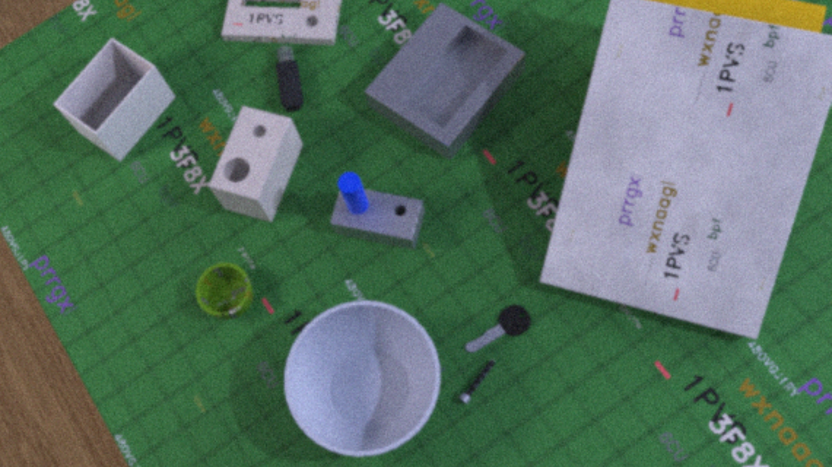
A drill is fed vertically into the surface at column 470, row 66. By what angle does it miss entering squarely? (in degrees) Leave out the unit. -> 0
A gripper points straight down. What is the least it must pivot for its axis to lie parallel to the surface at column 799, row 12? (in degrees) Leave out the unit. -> 90
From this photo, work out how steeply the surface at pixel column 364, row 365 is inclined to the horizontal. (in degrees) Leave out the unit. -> 1
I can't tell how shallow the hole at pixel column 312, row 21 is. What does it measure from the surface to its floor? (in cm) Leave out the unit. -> 0.7
